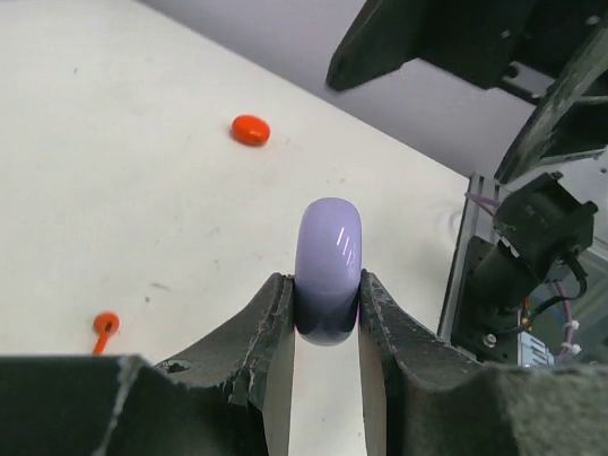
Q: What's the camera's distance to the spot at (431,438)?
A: 51mm.
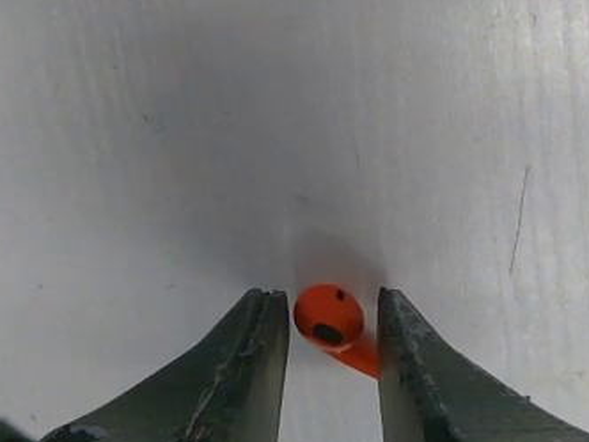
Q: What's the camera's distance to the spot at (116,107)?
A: 145mm.
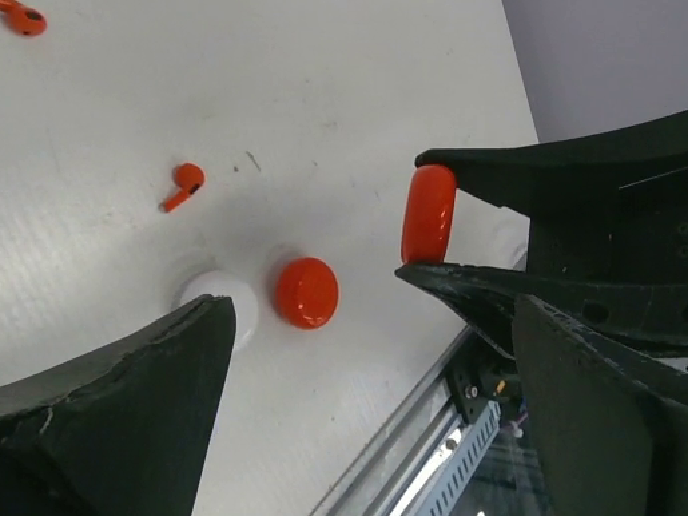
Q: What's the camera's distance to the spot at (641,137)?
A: 212mm.
